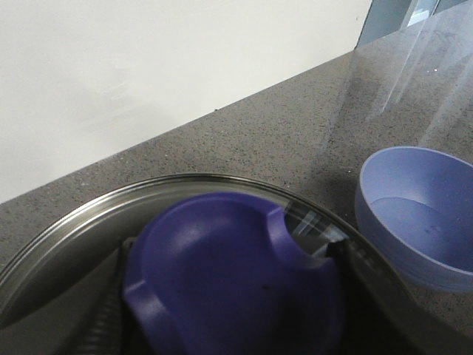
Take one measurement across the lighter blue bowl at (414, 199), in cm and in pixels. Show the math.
True size ≈ 12.9 cm
Edges: (414, 147), (414, 281)
Size in the image = 281 - 147 = 134 px
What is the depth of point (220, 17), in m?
0.41
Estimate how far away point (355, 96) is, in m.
0.57
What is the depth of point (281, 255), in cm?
10.0
